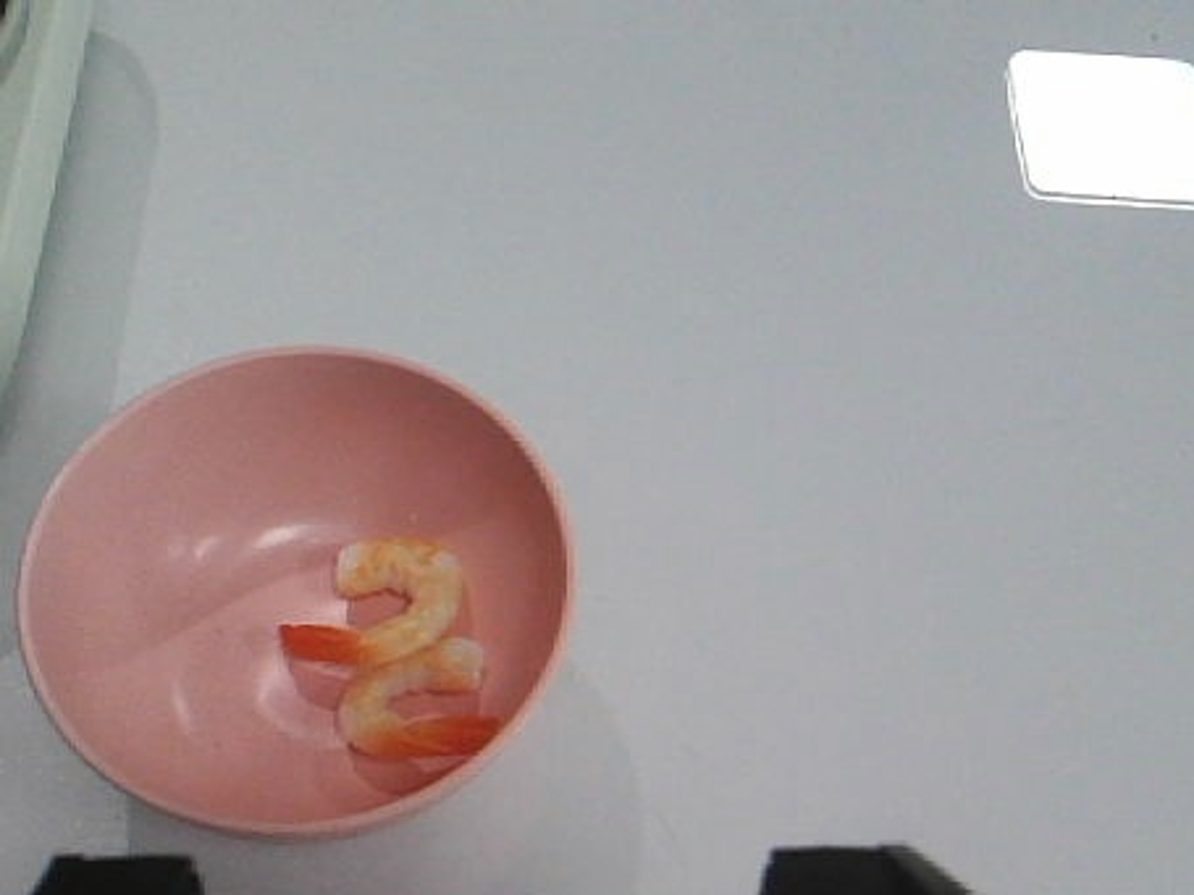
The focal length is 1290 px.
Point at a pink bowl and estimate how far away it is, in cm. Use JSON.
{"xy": [195, 523], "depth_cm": 36.2}
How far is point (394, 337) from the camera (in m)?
0.427
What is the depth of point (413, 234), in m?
0.447
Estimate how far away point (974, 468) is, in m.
0.401
